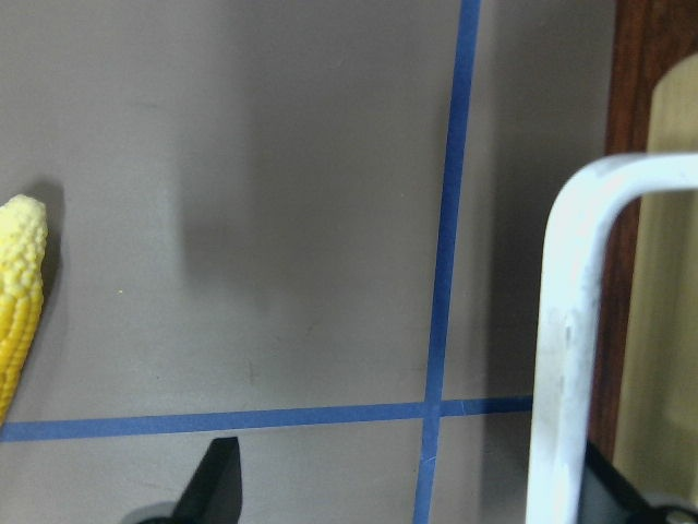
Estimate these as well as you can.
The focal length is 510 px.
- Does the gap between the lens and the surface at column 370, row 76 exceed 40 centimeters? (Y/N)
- N
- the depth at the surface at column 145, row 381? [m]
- 0.252 meters
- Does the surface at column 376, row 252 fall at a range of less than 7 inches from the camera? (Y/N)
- N
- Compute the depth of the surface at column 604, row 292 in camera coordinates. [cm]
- 29.1 centimeters
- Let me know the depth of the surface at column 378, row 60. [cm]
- 24.1 centimeters
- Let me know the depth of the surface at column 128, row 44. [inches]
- 8.6 inches
